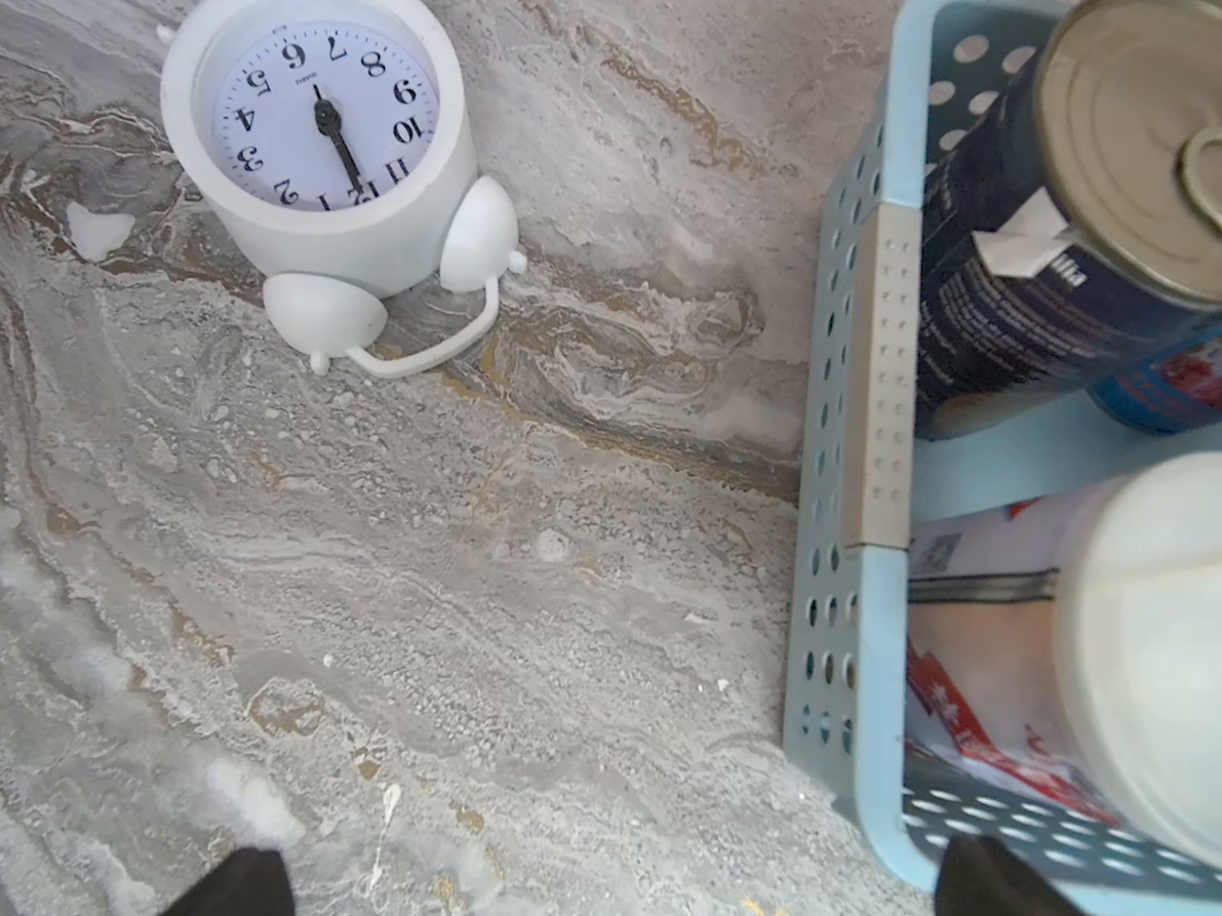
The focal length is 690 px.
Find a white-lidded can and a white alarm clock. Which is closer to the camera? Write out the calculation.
White-lidded can: at (1168, 654), depth ≈ 11.3 cm
White alarm clock: at (313, 98), depth ≈ 21.5 cm
Compare the depths: 11.3 < 21.5
Closer: white-lidded can
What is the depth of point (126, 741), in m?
0.203
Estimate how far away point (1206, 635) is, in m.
0.114
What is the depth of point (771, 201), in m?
0.258
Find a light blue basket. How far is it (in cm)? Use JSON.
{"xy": [880, 479], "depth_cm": 15.4}
